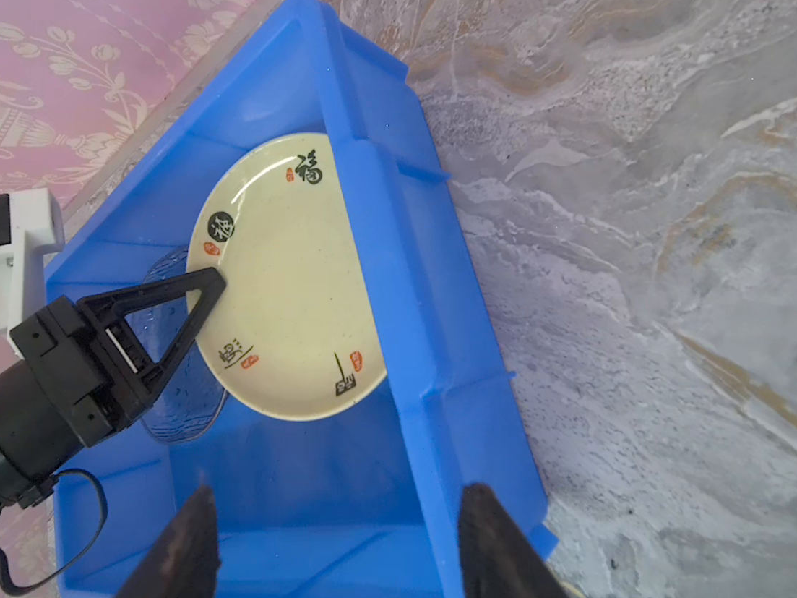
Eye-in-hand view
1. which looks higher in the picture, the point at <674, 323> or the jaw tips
The point at <674, 323>
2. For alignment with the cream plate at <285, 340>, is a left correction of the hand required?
Yes
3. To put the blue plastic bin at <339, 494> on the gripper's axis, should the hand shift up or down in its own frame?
Down
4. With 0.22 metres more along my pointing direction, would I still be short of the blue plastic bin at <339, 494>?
No
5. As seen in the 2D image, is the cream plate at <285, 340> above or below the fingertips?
Above
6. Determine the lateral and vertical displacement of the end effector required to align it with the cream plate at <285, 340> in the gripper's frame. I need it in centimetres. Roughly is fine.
Left by 3 centimetres and down by 10 centimetres
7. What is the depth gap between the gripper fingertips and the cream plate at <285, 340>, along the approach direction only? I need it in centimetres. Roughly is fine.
17 centimetres
